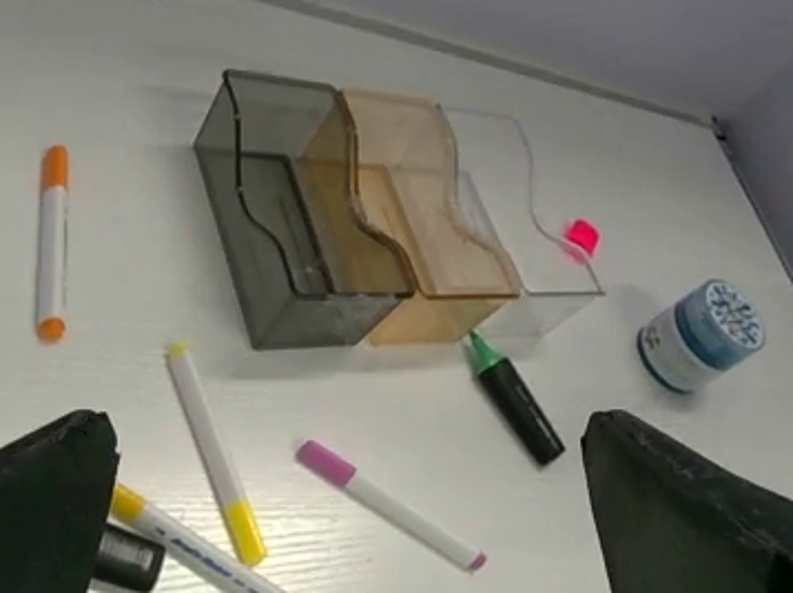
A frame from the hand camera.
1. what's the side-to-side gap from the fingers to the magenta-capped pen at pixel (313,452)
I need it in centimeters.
3.0 centimeters left
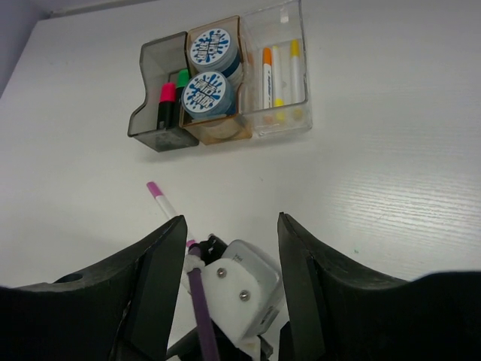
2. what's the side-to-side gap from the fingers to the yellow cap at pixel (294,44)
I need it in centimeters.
8.3 centimeters right
